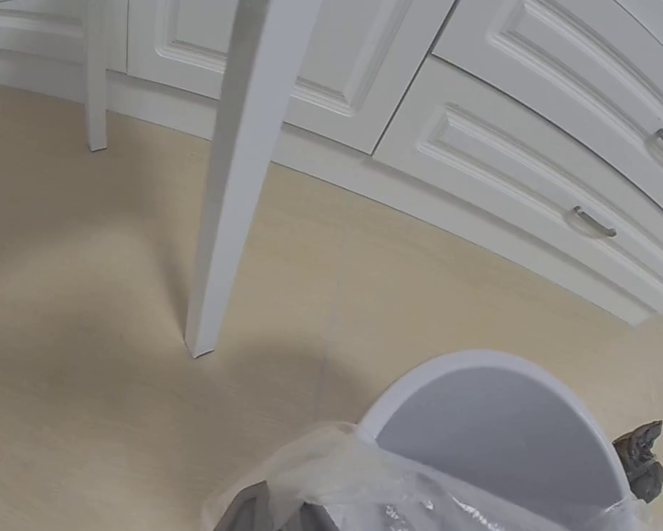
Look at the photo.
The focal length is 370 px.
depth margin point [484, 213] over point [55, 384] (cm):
34.1
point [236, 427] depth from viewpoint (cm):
34.9
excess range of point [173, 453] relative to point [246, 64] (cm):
16.0
